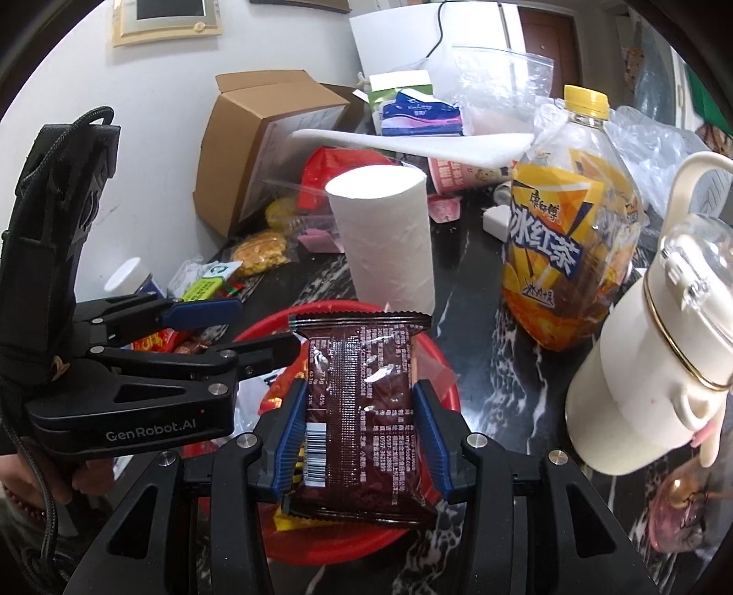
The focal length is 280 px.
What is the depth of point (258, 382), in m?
0.188
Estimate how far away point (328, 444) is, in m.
0.098
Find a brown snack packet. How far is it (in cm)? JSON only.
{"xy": [362, 465], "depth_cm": 9.2}
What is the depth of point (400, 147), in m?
0.244
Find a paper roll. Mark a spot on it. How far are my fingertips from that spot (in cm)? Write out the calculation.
Where the fingertips would meet: at (363, 390), depth: about 12.9 cm
Paper roll: at (378, 203), depth: about 16.6 cm
Forward = object depth - fingertip depth = 16.6 - 12.9 = 3.7 cm
Right of the fingertips: about 1.0 cm
Down from the fingertips: about -10.5 cm
Distance = sqrt(forward^2 + right^2 + down^2) = sqrt(3.7^2 + 1.0^2 + (-10.5)^2) = 11.2 cm
